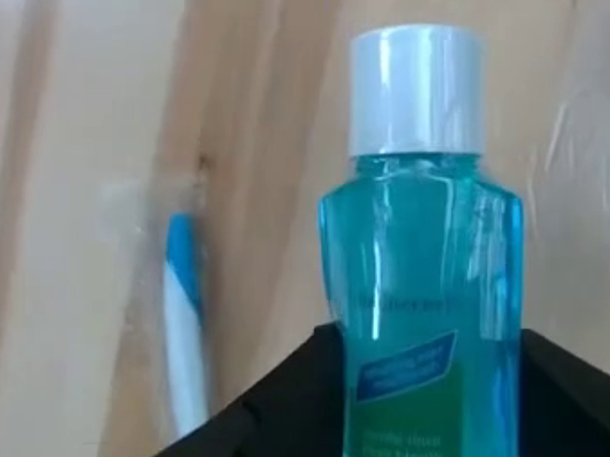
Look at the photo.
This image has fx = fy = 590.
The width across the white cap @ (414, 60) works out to 20 mm.
